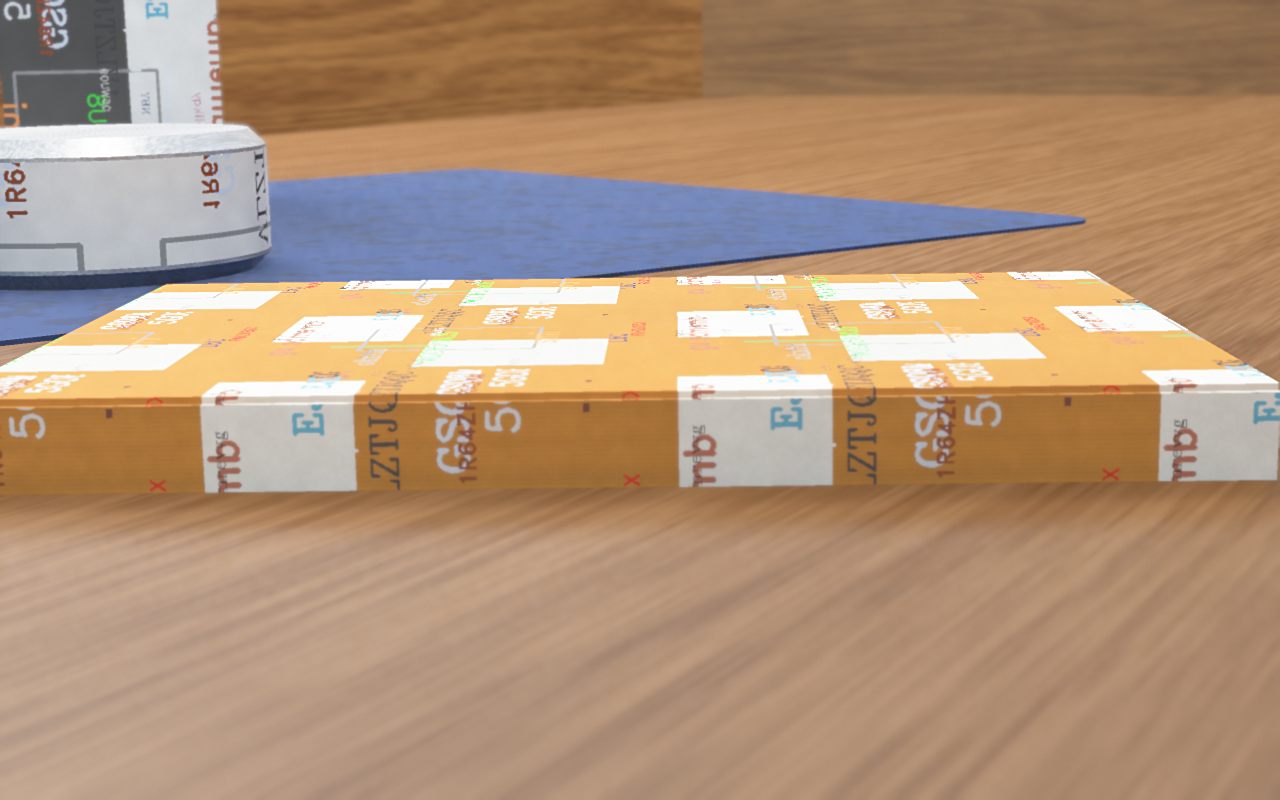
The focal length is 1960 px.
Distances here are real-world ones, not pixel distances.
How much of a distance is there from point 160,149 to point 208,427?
0.716 ft

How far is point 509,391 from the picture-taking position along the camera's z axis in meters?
0.25

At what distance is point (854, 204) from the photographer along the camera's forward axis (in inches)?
25.40

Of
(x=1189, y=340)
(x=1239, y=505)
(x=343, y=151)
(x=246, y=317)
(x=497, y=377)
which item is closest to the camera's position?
(x=1239, y=505)

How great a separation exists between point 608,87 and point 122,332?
4.471ft

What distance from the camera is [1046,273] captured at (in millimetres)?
366

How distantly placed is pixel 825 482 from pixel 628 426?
2.7 cm

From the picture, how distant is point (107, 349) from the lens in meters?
0.29

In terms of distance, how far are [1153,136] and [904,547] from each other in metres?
0.85

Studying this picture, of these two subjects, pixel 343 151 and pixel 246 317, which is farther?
pixel 343 151

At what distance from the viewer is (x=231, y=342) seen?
299 mm

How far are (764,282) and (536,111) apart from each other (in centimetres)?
121.6

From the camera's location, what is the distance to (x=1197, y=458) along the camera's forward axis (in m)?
0.25

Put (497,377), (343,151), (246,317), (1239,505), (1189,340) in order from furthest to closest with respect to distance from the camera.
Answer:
(343,151)
(246,317)
(1189,340)
(497,377)
(1239,505)

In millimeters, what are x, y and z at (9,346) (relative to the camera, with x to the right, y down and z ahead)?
(-123, -10, 381)

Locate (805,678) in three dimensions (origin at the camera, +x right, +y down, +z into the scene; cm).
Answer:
(1.5, 2.5, 17.9)

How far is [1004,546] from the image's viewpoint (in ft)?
0.73

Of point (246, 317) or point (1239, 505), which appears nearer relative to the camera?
point (1239, 505)

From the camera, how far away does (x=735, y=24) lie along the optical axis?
12.690 ft

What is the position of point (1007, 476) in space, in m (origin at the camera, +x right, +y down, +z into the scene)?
(0.048, 0.010, 0.253)

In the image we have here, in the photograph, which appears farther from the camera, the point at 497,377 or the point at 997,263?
the point at 997,263

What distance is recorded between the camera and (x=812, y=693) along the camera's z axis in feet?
0.57

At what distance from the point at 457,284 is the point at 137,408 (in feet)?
0.38
